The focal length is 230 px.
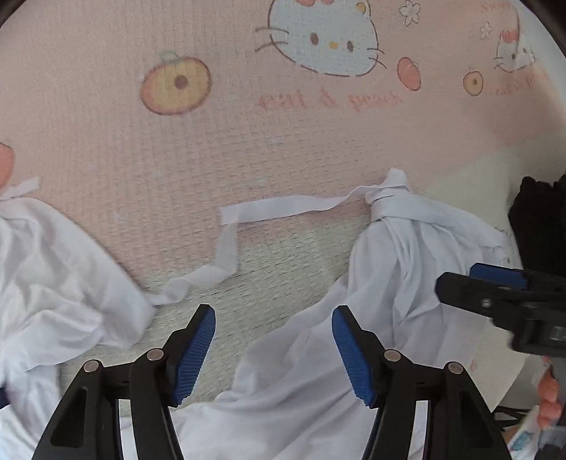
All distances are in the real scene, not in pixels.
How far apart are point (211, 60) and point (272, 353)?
278mm

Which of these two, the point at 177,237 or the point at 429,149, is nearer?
the point at 177,237

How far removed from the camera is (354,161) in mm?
219

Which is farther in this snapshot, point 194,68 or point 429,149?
point 429,149

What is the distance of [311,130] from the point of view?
220mm

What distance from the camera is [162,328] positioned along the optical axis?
0.14 meters

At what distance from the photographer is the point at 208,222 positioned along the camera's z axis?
6.79 inches

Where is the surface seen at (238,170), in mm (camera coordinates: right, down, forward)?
(-38, -51, 191)

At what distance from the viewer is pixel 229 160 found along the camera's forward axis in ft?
0.63

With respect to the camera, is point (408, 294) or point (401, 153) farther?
point (401, 153)

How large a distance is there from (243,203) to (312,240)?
6.3 centimetres

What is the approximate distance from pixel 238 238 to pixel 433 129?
34.6cm

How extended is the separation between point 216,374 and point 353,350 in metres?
0.11

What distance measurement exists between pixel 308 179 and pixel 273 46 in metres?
0.18

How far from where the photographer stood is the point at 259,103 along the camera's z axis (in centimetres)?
21.2

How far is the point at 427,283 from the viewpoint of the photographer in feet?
0.64

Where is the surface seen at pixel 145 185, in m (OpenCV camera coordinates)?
(-0.111, -0.038, 0.162)

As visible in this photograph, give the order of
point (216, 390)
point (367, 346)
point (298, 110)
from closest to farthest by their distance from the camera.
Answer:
point (367, 346)
point (216, 390)
point (298, 110)

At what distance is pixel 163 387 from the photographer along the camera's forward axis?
0.06m

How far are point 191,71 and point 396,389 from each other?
279 millimetres

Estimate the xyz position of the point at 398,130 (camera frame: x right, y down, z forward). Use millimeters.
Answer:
(150, -130, 255)

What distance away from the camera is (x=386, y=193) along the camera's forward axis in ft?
0.68

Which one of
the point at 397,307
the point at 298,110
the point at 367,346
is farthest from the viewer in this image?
the point at 298,110
